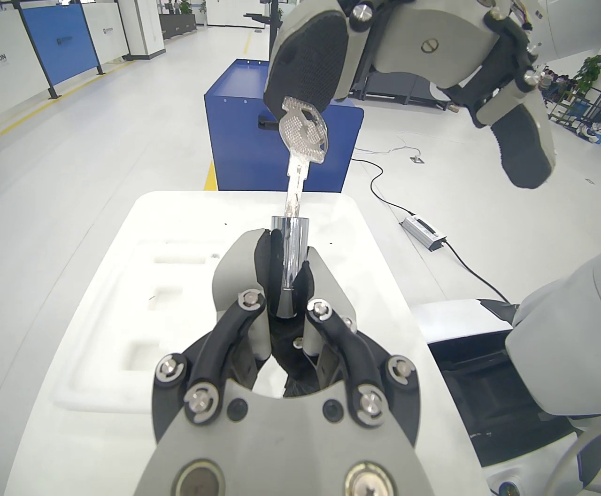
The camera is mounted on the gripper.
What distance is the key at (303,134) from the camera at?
Close to 0.4 ft.
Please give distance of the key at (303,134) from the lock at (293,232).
Somewhere around 0.2 ft.
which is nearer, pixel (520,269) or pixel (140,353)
Pixel (140,353), by the look of it.
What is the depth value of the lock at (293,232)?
Around 0.4 ft.
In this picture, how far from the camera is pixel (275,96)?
0.4 ft from the camera.
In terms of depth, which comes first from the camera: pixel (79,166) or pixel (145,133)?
That's pixel (79,166).
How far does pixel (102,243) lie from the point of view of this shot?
The camera is 4.0 ft from pixel (102,243).
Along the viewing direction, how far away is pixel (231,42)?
The camera is 16.8 ft from pixel (231,42).
